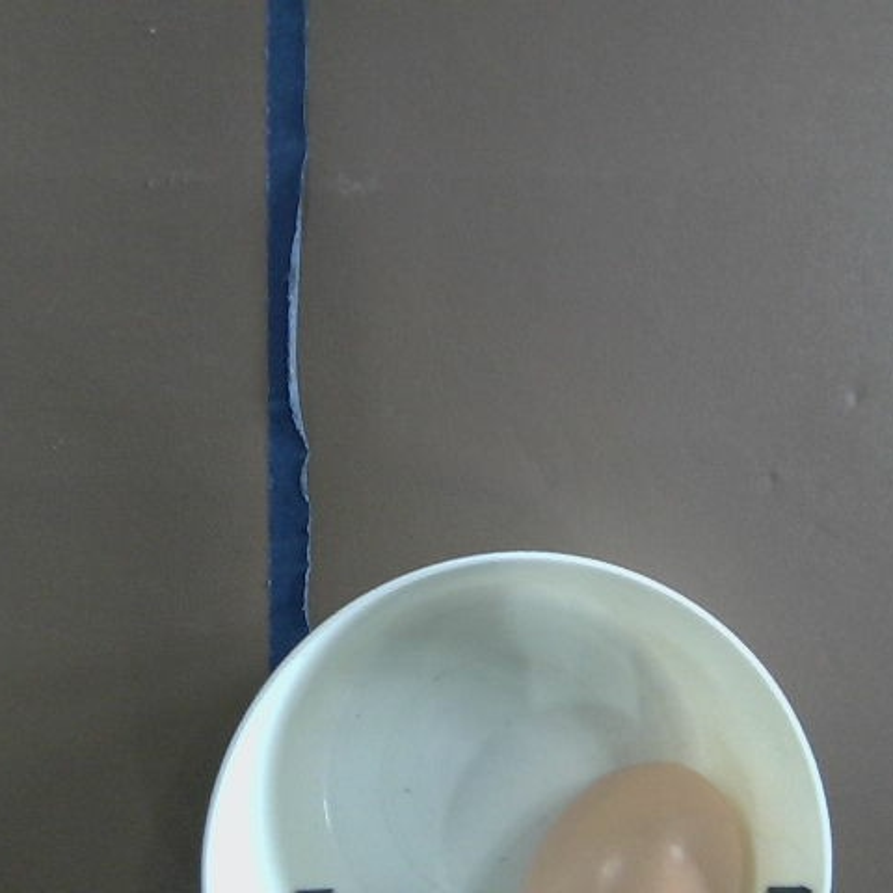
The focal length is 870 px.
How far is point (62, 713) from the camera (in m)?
0.199
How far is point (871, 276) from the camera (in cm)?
21.1
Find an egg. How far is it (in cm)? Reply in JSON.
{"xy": [650, 828], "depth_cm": 19.5}
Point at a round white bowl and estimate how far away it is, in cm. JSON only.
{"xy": [410, 752], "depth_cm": 19.9}
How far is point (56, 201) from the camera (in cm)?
20.1
